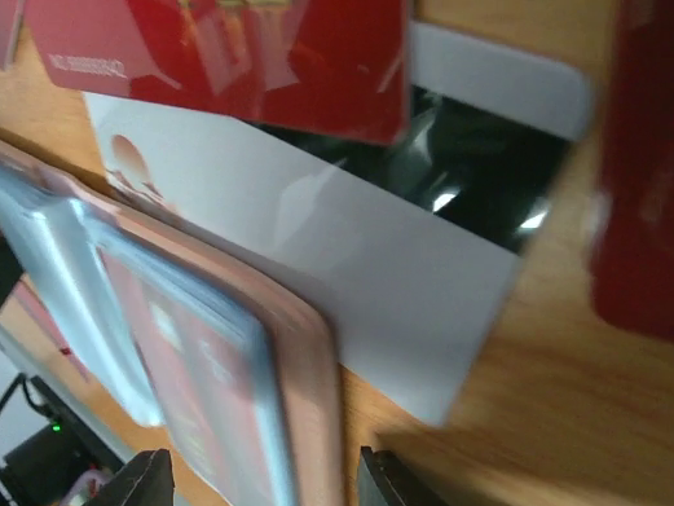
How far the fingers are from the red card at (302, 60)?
72 millimetres

